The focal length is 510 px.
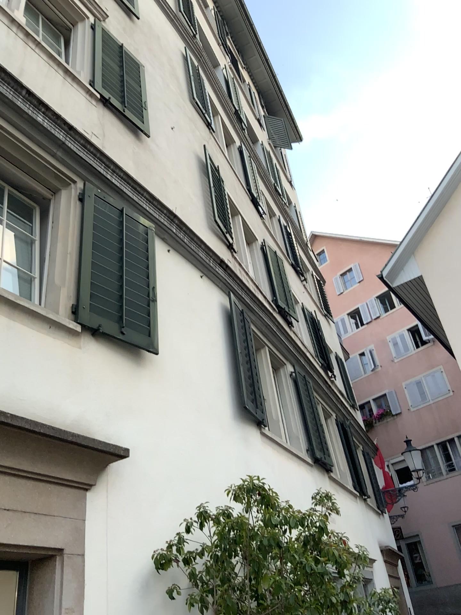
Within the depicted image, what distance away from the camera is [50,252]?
3.82 meters

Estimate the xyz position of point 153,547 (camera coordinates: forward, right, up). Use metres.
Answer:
(3.33, -0.50, -1.56)

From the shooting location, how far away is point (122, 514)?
3.23 m

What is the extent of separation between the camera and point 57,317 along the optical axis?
343 centimetres

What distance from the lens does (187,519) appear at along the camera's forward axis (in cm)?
373

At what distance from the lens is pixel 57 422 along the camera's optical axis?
9.96 feet

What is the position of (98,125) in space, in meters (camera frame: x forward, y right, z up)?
(4.84, -1.25, 1.70)

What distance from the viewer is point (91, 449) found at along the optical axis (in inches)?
120

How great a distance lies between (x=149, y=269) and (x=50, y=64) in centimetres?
202

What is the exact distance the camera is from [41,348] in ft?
10.4

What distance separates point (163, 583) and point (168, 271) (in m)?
2.64

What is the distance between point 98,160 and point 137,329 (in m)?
1.54

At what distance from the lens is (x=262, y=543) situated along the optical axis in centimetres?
306

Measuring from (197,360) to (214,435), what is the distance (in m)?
0.69

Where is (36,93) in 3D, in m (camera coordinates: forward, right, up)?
(4.14, -1.57, 1.70)

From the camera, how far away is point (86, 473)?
303 cm

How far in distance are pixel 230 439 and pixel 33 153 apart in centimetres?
302

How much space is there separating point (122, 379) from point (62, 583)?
4.52 feet
